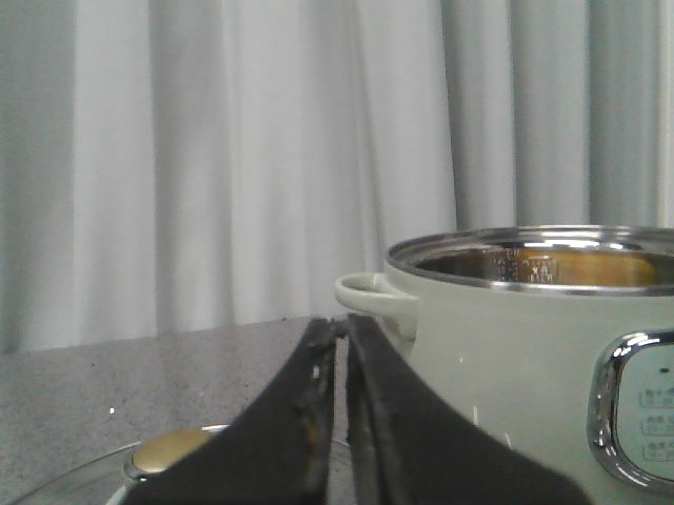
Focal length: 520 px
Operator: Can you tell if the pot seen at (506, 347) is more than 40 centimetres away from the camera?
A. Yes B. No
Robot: B.
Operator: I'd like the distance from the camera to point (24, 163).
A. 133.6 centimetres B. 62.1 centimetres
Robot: B.
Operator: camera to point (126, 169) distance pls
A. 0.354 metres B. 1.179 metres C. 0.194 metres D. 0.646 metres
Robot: D.
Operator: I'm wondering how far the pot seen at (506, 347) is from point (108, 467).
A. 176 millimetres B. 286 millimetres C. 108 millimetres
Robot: B.
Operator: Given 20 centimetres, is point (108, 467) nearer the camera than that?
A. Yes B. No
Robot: B.
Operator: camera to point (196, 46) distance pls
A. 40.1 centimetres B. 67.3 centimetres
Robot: B.
